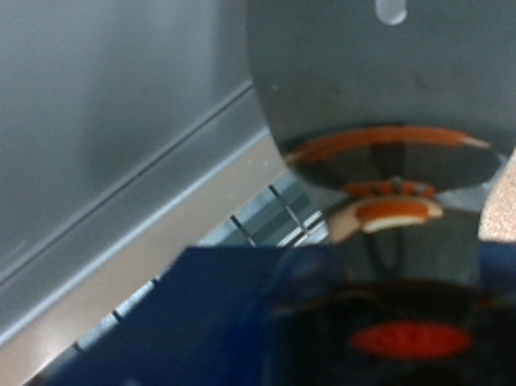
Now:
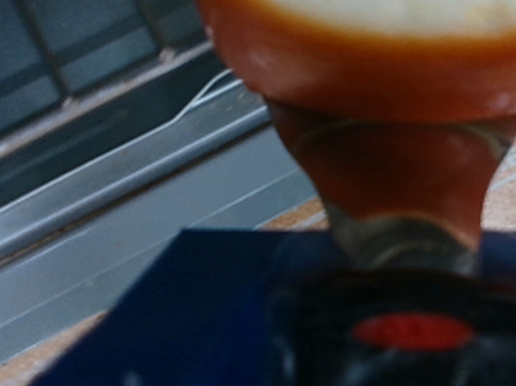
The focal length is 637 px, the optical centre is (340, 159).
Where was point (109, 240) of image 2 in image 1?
out of view
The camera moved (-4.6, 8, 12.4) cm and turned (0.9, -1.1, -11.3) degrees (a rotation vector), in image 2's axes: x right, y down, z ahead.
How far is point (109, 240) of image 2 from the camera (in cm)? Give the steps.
In image 1: out of view, so can't triangulate
Depth: about 16.7 cm
